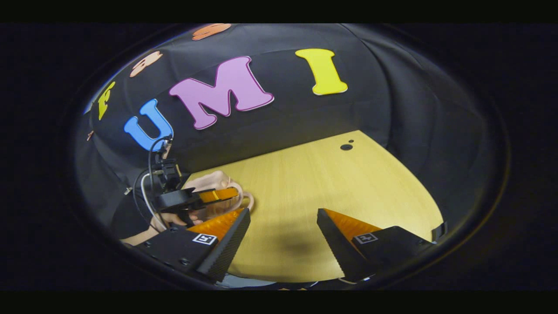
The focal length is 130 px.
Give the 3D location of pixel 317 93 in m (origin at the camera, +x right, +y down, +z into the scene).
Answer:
(0.154, -0.342, 0.437)

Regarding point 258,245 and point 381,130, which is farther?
point 381,130

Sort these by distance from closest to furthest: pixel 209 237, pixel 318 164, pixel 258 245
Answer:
pixel 209 237 → pixel 258 245 → pixel 318 164

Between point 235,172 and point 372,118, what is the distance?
841 mm

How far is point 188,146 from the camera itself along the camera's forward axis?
54.8cm

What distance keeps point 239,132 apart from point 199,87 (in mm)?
310

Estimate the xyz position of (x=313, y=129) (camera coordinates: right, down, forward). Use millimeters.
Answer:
(162, -208, 596)

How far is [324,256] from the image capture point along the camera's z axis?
8.90 inches

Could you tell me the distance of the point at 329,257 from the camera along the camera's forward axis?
0.217m

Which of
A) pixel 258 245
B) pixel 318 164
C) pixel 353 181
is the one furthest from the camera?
pixel 318 164

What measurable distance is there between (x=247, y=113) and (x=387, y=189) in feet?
1.978

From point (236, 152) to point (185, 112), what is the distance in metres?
0.359

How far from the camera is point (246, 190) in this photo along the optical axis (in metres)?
0.532

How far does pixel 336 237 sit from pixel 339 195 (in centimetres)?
32.1

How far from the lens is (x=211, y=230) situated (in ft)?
0.285

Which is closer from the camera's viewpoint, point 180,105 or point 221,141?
point 180,105

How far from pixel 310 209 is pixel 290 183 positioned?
0.485 feet

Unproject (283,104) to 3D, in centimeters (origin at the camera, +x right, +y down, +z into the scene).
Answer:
(1.7, -28.7, 46.9)

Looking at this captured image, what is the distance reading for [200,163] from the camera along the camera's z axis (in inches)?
26.16

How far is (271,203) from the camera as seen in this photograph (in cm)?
43.7

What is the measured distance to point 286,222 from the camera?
35.5 cm

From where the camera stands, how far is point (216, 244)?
0.067m

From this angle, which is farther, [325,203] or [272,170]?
[272,170]
